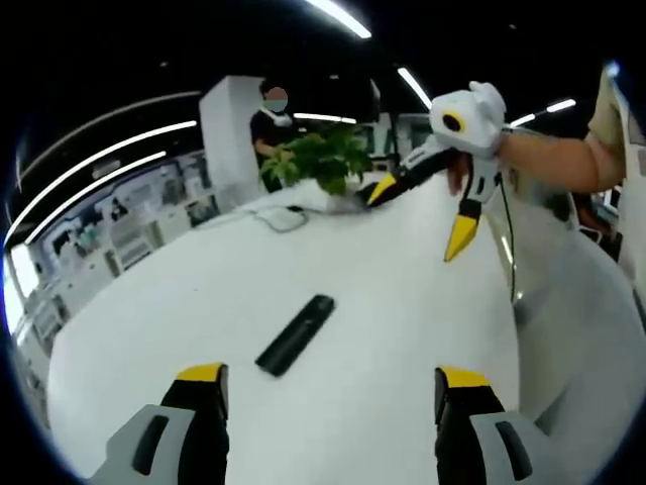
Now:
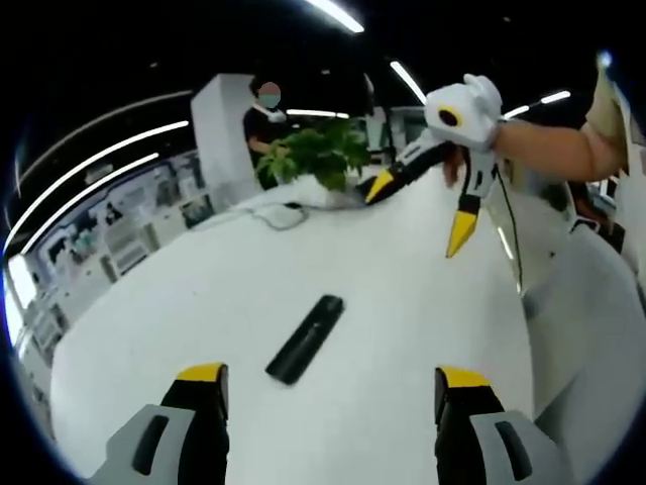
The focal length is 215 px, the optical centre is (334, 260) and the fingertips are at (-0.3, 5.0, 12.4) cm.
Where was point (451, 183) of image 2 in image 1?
[455, 190]
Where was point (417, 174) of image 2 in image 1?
[420, 179]
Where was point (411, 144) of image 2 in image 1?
[416, 150]
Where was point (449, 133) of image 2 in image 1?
[453, 139]
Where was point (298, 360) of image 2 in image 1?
[287, 353]
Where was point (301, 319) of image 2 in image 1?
[293, 316]
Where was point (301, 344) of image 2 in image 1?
[291, 339]
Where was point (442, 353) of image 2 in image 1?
[437, 354]
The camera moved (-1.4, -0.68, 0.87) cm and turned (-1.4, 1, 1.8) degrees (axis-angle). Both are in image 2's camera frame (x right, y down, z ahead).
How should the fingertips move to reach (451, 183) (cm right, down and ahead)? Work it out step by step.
Match in image 1: (455, 190)
Lens distortion: too large to triangulate
Depth by eye: about 24.5 cm
Right of the camera: about 15.9 cm
Down from the camera: about -10.5 cm
From the fingertips = (right, down, depth) - fingertips = (15.9, -10.5, 24.5) - (-0.3, 5.0, 12.4) = (16.2, -15.5, 12.1) cm
Is that point where the fingertips would close? no
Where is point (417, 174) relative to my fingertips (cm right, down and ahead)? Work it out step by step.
Match in image 1: (420, 179)
Lens distortion: too large to triangulate
Depth by eye: about 22.6 cm
Right of the camera: about 9.9 cm
Down from the camera: about -10.3 cm
From the fingertips = (right, down, depth) - fingertips = (9.9, -10.3, 22.6) - (-0.3, 5.0, 12.4) = (10.2, -15.3, 10.2) cm
Is that point where the fingertips would close? no
